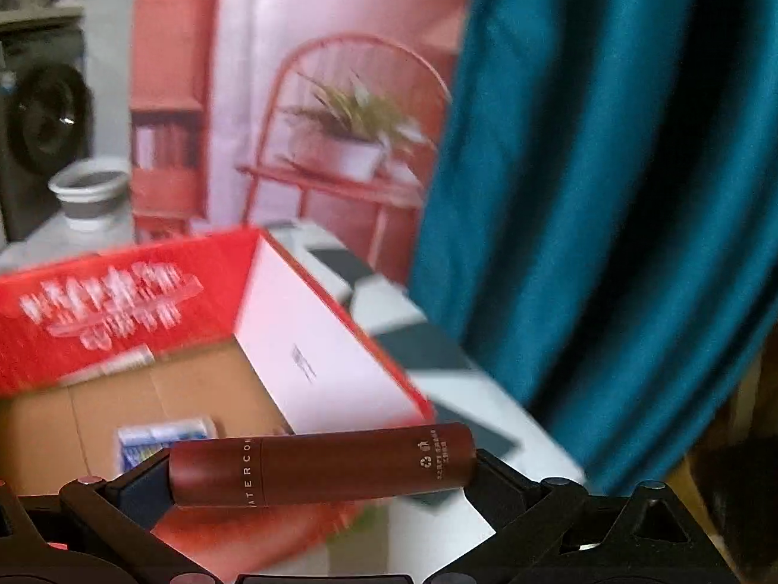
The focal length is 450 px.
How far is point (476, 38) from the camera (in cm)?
32.9
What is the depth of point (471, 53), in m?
0.341
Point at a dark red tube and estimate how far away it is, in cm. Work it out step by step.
Pixel: (322, 466)
Edges: (319, 434), (323, 503)
Size in the image = √((323 - 319)² + (503 - 434)²) = 69 px
Actual size ≈ 2.0 cm
Distance = focal length × actual size / size in the image = 450 × 2.0 / 69 = 13.0 cm
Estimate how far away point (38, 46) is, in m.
1.197
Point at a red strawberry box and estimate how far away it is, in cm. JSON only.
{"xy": [96, 314], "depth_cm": 33.5}
